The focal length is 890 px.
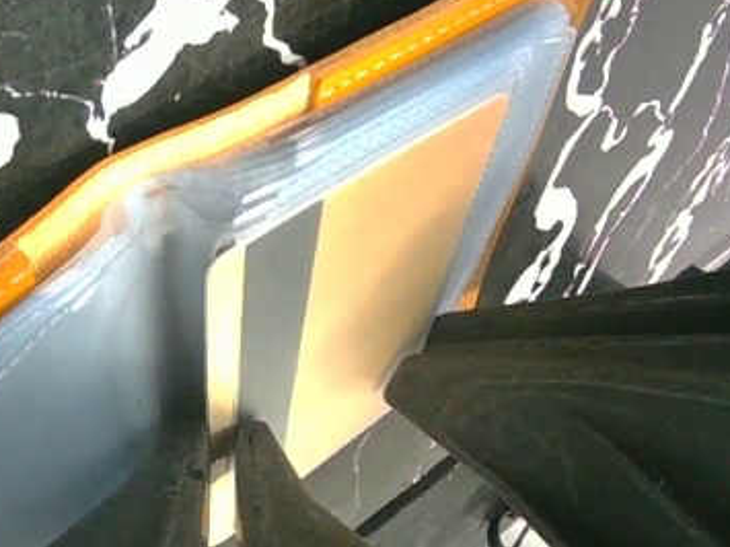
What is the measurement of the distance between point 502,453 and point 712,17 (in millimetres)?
119

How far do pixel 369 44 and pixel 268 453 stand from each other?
5.6 cm

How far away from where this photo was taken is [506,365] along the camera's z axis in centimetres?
16.4

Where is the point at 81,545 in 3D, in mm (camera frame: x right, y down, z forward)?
(-28, 27, 84)

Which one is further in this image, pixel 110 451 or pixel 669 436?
pixel 669 436

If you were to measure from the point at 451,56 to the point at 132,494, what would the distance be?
7.2 centimetres

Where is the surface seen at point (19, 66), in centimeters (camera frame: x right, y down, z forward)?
(-3.4, -2.0, 8.5)

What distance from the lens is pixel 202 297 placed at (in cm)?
11.3

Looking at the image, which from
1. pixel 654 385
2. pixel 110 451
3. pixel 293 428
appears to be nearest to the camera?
pixel 110 451

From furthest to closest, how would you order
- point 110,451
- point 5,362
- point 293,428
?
1. point 293,428
2. point 110,451
3. point 5,362

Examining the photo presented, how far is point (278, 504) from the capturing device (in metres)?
0.099

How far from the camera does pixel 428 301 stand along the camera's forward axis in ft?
0.571

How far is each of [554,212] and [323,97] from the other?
121mm

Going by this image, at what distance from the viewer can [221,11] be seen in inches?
3.99

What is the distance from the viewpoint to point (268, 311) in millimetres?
128

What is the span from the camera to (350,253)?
135mm

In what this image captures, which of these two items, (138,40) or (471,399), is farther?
(471,399)

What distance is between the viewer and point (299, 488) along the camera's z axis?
10.6 centimetres

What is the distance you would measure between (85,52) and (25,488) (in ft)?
0.183

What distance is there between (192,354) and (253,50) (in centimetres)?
4.2

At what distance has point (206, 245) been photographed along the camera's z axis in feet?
0.353

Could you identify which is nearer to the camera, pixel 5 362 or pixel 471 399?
pixel 5 362

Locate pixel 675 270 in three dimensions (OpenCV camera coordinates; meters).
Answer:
(0.120, -0.001, 0.370)
